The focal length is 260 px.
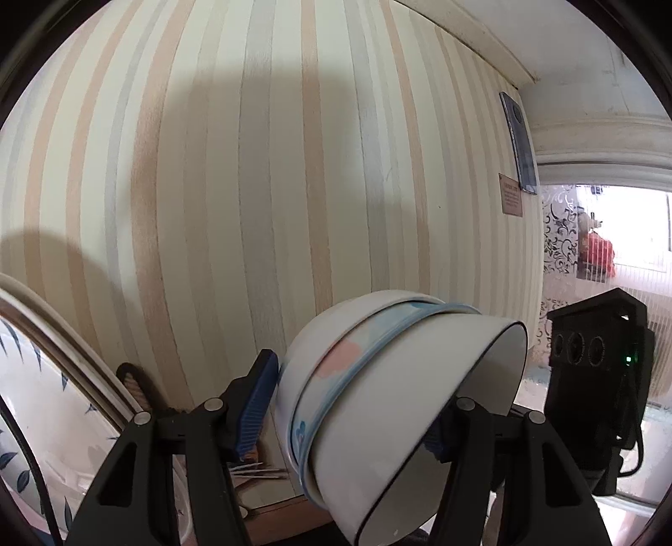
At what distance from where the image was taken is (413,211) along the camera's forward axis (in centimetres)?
18.0

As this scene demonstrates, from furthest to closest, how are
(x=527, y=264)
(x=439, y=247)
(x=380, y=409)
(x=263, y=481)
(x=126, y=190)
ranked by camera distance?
(x=527, y=264)
(x=439, y=247)
(x=263, y=481)
(x=126, y=190)
(x=380, y=409)

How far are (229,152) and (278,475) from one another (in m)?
0.216

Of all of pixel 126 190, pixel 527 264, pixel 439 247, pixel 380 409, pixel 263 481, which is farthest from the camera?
pixel 527 264

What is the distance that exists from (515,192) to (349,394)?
13.26 inches

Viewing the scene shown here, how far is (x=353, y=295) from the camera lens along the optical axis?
0.166 metres

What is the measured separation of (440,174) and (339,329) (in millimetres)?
170

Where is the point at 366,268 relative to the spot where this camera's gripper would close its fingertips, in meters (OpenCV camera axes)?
(0.019, -0.044, 0.037)

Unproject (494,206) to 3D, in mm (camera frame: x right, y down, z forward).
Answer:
(174, -85, 239)

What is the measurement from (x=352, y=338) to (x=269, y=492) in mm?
170

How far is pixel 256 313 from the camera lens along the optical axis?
0.448ft

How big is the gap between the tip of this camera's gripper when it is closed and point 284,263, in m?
0.055

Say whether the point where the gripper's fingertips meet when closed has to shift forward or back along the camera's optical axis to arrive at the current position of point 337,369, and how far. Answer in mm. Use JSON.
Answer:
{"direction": "back", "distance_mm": 53}

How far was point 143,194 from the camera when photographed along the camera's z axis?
0.096 metres

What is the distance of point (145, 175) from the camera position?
9.4 cm

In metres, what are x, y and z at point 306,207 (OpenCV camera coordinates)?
(-0.018, -0.043, 0.141)

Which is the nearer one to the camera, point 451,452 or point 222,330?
point 451,452

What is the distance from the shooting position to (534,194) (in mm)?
297

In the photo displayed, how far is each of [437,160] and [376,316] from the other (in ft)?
0.547

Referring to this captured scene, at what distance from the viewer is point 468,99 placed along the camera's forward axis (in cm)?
20.3

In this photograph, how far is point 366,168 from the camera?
0.156 m

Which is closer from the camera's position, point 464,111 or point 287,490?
point 287,490

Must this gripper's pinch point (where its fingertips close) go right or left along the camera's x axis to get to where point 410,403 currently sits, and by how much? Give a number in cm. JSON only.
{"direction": "right", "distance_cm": 1.8}

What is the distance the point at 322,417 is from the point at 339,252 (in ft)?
0.340

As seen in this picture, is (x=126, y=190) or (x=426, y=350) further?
(x=126, y=190)

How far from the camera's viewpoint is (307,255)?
5.75 inches

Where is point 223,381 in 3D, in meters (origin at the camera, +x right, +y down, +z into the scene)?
(-0.066, 0.057, 0.129)
